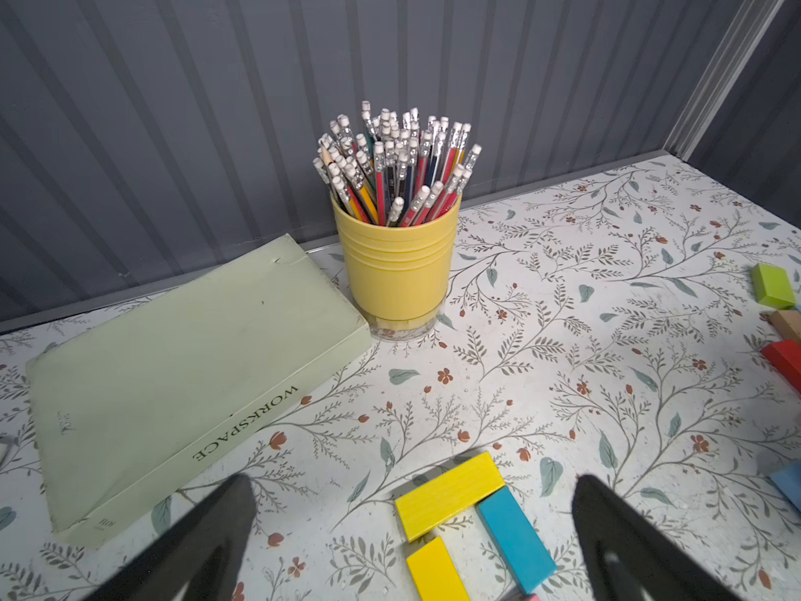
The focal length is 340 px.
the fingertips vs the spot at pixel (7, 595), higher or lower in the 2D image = higher
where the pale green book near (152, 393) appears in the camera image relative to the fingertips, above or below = above
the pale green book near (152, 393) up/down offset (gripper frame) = down 11.7 cm
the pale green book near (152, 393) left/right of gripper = left
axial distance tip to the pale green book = 16.9 cm
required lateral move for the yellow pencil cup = left
